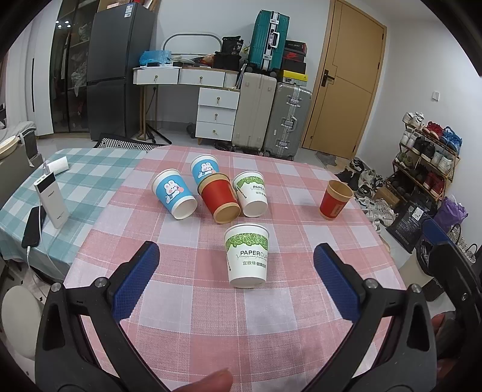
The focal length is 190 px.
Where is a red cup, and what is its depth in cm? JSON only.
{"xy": [214, 189], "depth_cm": 36.5}
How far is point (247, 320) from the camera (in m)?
0.218
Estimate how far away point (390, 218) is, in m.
1.159
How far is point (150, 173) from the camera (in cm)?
47.1
